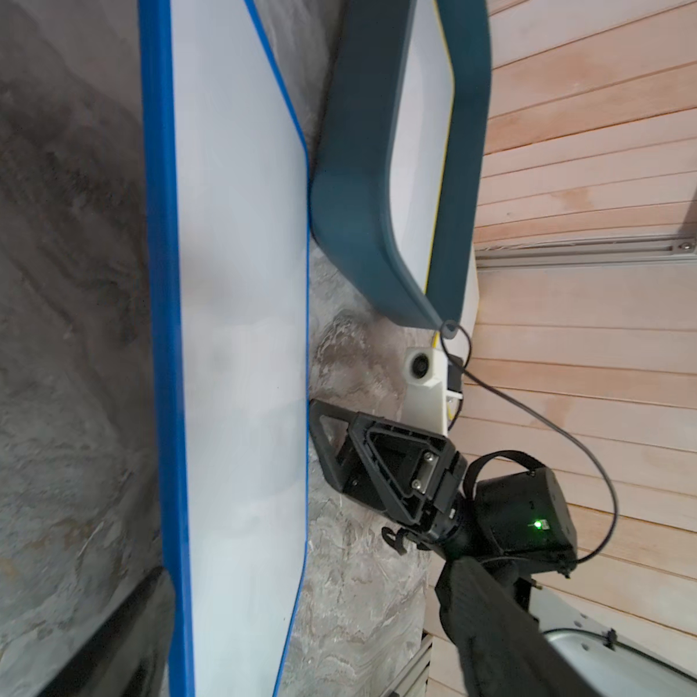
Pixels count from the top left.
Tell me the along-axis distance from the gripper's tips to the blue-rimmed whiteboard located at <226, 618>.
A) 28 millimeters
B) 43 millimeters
A)
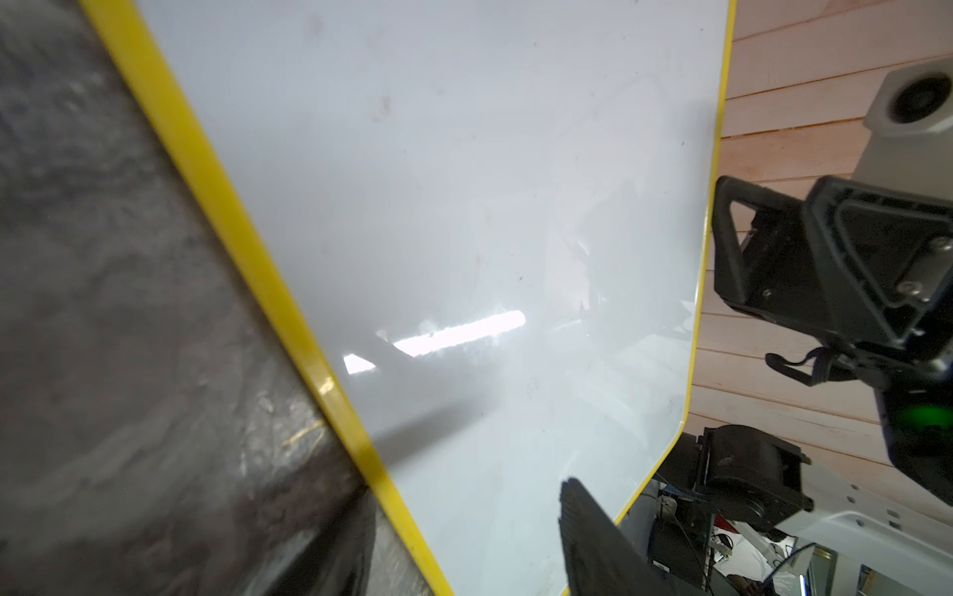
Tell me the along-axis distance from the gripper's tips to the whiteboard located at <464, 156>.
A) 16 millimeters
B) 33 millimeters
B)
